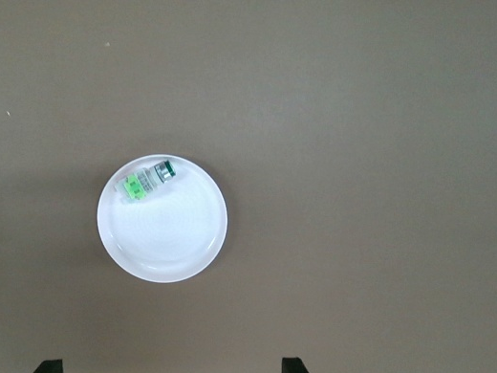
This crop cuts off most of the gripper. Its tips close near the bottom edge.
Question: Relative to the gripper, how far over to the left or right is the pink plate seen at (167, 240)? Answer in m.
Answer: Left 0.029 m.

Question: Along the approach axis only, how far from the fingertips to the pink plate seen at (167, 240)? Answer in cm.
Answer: 38.6 cm.

